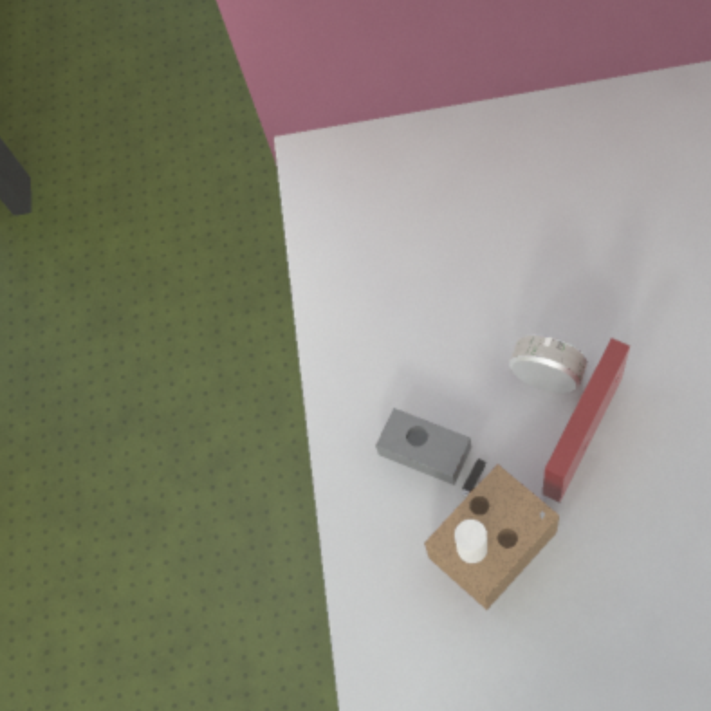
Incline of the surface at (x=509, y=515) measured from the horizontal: 0 deg
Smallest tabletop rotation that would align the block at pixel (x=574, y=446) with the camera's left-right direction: 61 deg
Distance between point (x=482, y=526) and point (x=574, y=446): 14cm
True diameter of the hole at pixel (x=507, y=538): 2cm
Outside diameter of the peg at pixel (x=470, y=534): 3cm
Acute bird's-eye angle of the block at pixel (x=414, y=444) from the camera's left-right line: 26 deg
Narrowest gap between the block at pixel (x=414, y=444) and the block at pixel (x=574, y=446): 10cm
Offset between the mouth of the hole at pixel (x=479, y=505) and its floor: 3cm
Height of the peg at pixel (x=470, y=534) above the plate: 6cm
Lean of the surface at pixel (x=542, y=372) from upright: 1 deg
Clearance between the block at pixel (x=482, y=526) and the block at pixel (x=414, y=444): 4cm
